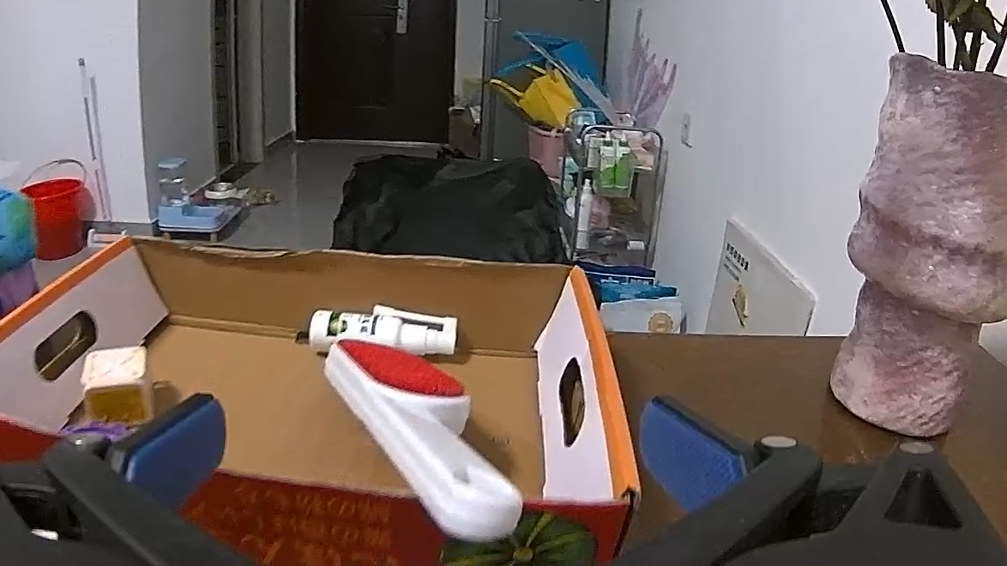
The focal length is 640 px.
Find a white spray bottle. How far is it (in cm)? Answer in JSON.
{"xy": [382, 324], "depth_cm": 42.5}
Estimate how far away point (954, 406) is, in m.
0.321
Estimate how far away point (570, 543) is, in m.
0.216
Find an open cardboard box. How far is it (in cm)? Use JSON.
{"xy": [593, 335], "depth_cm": 32.8}
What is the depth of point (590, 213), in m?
1.913
